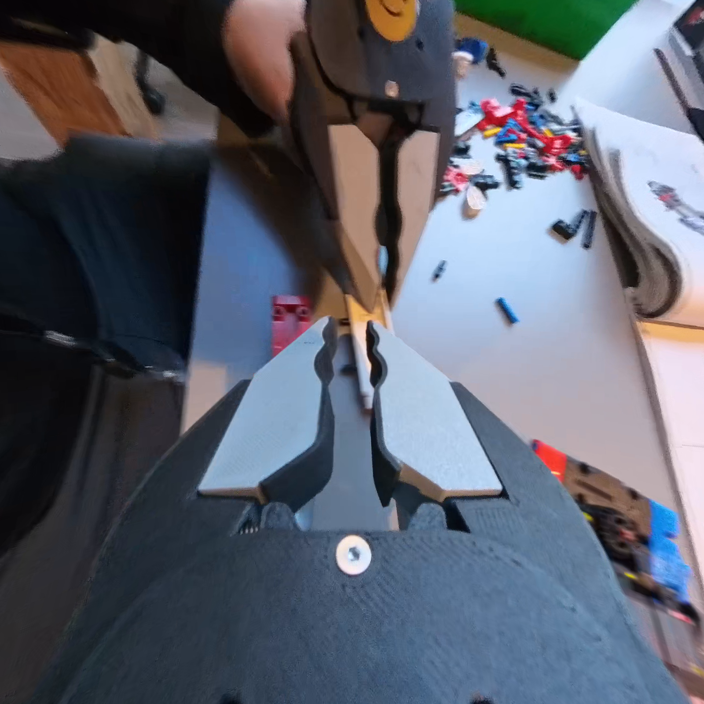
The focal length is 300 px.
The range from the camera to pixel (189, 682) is 1.5 inches.
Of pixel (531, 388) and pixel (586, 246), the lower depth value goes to pixel (531, 388).
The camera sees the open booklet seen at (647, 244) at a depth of 10.1 inches.
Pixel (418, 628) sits 1.7 inches from the camera.
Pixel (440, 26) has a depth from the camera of 5.5 inches.
